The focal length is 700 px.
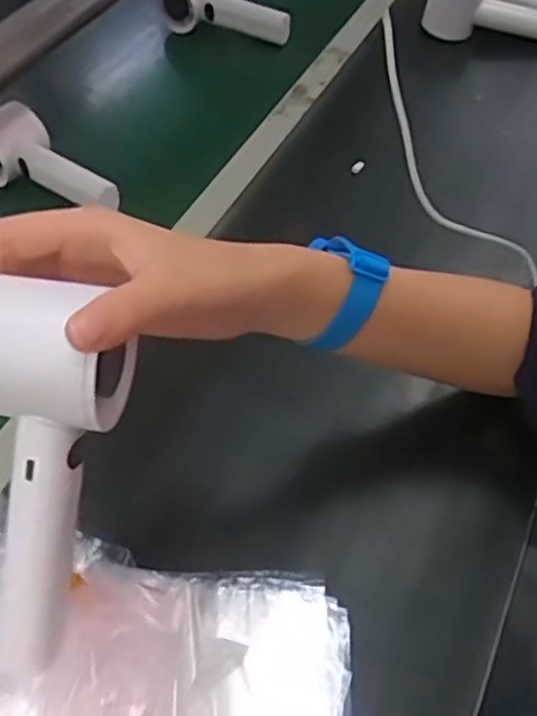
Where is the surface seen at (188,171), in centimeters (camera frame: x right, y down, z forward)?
(-11.2, -26.2, 98.8)

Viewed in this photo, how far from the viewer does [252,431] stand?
48.8 centimetres

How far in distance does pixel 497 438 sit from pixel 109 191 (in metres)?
0.37

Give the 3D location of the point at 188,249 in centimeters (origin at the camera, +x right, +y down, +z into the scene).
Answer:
(-3.5, -4.8, 30.7)

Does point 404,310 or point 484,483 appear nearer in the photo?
point 404,310

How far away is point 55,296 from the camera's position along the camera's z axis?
0.28 m

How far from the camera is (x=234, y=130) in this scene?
0.89 meters

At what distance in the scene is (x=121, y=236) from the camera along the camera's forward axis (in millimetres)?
298

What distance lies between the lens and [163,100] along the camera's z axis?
2.891 feet

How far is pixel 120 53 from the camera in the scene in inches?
32.73

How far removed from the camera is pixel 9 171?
62.3cm

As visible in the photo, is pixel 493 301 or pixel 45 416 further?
pixel 493 301

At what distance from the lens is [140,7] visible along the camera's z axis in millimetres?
779

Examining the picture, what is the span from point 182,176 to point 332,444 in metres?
0.63

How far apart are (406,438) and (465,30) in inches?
19.89

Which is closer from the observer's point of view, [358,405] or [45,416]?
[45,416]

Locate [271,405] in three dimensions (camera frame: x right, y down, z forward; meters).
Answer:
(0.002, 0.033, 0.485)

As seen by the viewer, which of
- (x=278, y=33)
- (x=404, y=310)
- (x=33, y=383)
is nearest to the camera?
(x=33, y=383)

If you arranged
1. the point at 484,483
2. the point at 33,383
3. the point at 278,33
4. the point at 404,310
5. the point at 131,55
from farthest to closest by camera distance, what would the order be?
1. the point at 131,55
2. the point at 278,33
3. the point at 484,483
4. the point at 404,310
5. the point at 33,383

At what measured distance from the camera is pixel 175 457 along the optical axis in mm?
485

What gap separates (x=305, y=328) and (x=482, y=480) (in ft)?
0.64

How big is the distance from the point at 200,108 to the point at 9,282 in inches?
25.98

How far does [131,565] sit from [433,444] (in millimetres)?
214
